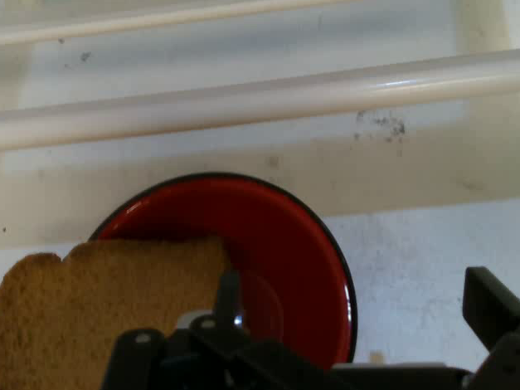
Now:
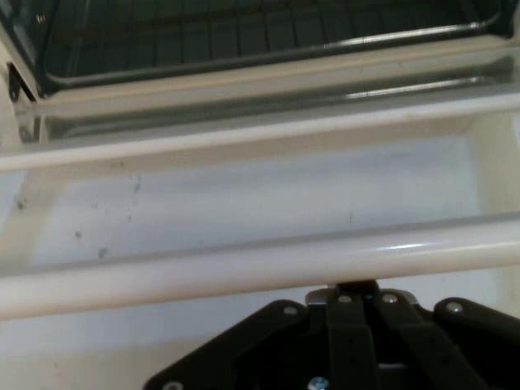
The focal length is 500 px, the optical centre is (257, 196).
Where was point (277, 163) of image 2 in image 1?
out of view
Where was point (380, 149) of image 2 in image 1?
out of view
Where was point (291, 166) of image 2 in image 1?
out of view
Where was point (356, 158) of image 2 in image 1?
out of view
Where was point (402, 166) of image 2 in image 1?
out of view
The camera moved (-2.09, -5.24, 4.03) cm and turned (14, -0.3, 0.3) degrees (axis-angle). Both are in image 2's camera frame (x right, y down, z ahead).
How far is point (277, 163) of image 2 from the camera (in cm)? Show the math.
In image 1: out of view, so can't triangulate
Depth: about 41.8 cm
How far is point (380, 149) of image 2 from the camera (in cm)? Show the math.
In image 1: out of view, so can't triangulate
Depth: about 41.4 cm
